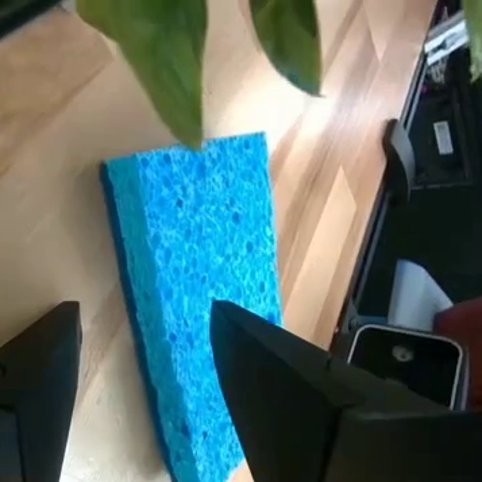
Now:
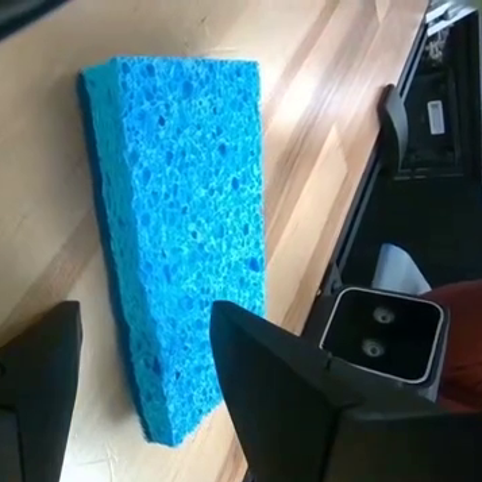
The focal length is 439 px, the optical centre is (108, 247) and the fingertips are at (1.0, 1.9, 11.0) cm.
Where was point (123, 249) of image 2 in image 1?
[149, 320]
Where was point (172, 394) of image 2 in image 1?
[200, 455]
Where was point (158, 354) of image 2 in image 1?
[185, 416]
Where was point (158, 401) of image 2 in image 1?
[187, 462]
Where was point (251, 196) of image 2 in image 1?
[265, 255]
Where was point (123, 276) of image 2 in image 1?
[149, 344]
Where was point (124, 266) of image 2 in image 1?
[150, 335]
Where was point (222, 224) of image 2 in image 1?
[239, 286]
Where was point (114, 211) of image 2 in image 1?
[138, 285]
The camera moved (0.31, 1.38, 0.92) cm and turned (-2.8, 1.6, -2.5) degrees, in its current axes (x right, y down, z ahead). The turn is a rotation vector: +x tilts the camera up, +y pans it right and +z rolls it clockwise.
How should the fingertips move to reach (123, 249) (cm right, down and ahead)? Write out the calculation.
Match in image 1: (149, 320)
Lens distortion: small
With the camera's turn undone = (149, 320) rotated by (2.8, -1.6, 2.5) degrees = (134, 299)
Shift in y = 299 - 249 = 50 px
Pixels from centre = 299 - 247 = 52 px
Depth = (focal length * move down - pixels from centre * move ahead) / shift = (439 * 1.38 - 52 * 0.92) / 50 = (605.82 - 47.84) / 50 = 557.98 / 50 = 11.2 cm
Right of the camera = (x - centre x) * depth / focal length = (123 - 108) * 11.2 / 439 = 0.4 cm
Down from the camera = (y - centre y) * depth / focal length = (249 - 247) * 11.2 / 439 = 0.1 cm
From the fingertips = (right, down, depth) - fingertips = (0.4, 0.1, 11.2) - (1.0, 1.9, 11.0) = (-0.6, -1.8, 0.2) cm
Between the fingers? maybe
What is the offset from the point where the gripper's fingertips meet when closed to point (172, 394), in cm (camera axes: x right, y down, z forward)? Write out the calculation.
Match in image 1: (200, 455)
Lens distortion: small
With the camera's turn undone = (200, 455) rotated by (2.8, -1.6, 2.5) degrees = (177, 432)
Shift in y = 432 - 394 = 38 px
Pixels from centre = 432 - 247 = 185 px
Depth = (focal length * move down - pixels from centre * move ahead) / shift = (439 * 1.38 - 185 * 0.92) / 38 = (605.82 - 170.2) / 38 = 435.62 / 38 = 11.5 cm
Right of the camera = (x - centre x) * depth / focal length = (172 - 108) * 11.5 / 439 = 1.7 cm
Down from the camera = (y - centre y) * depth / focal length = (394 - 247) * 11.5 / 439 = 3.9 cm
From the fingertips = (right, down, depth) - fingertips = (1.7, 3.9, 11.5) - (1.0, 1.9, 11.0) = (0.7, 2.0, 0.5) cm
Between the fingers? no
